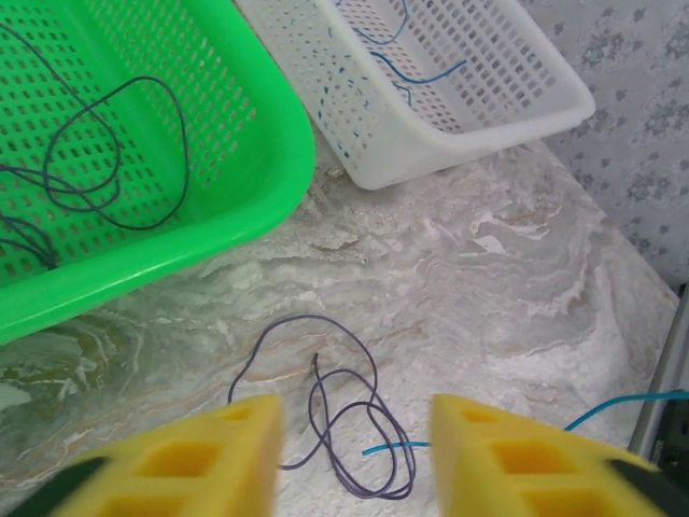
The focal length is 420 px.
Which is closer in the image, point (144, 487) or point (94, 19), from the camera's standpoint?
point (144, 487)

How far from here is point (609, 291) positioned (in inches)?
17.57

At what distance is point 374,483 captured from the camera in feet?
0.787

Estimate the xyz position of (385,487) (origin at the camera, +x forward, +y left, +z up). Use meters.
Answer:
(0.242, -0.021, -0.131)

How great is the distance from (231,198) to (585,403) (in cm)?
32.4

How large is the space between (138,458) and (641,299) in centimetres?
54.1

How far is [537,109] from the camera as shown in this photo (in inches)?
16.19

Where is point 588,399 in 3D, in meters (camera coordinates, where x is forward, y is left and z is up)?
(0.354, -0.202, -0.118)

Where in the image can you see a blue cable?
(397, 446)

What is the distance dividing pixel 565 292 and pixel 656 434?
0.141m

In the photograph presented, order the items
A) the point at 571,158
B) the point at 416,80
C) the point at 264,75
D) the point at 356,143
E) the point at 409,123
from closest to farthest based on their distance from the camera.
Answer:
1. the point at 264,75
2. the point at 409,123
3. the point at 356,143
4. the point at 416,80
5. the point at 571,158

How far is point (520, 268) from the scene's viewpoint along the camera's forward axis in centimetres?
39.4

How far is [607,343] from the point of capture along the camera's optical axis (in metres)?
0.402

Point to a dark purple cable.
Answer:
(317, 317)

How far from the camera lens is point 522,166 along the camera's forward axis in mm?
484

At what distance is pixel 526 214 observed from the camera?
44.2cm

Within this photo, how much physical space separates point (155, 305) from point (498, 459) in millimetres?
210

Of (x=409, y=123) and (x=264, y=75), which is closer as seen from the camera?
(x=264, y=75)

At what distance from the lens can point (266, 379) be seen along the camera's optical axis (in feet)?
0.787
